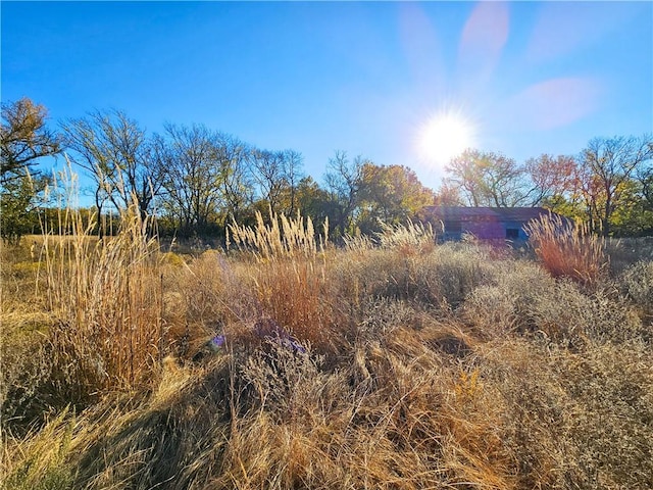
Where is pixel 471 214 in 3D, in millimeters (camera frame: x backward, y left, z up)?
(-21875, -10899, 2256)

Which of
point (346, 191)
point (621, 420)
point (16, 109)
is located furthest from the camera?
point (346, 191)

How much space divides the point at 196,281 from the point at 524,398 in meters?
3.23

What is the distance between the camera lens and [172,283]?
4.07 meters

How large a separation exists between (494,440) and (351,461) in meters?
0.67

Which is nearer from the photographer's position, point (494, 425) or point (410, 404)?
point (494, 425)

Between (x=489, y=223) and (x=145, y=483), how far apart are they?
24.1 metres

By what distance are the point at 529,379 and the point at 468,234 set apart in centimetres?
837

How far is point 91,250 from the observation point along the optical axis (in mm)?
1844

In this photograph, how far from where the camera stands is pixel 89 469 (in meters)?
1.23

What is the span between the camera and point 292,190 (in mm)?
24750

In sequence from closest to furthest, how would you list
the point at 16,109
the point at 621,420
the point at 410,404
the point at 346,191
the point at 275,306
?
1. the point at 621,420
2. the point at 410,404
3. the point at 275,306
4. the point at 16,109
5. the point at 346,191

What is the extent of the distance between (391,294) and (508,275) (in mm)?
1545

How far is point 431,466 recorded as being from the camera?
1.28 metres

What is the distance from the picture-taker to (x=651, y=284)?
10.8 ft

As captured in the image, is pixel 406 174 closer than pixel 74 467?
No

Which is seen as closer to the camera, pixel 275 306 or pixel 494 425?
pixel 494 425

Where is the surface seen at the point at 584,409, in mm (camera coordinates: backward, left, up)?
(-1264, -1116, -714)

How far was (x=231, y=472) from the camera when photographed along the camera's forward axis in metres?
1.22

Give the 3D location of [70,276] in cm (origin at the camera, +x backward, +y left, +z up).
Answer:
(-170, 149, -18)

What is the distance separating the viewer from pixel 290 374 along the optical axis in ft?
5.66

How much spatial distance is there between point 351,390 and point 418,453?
21.6 inches

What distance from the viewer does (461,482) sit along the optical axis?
112 cm
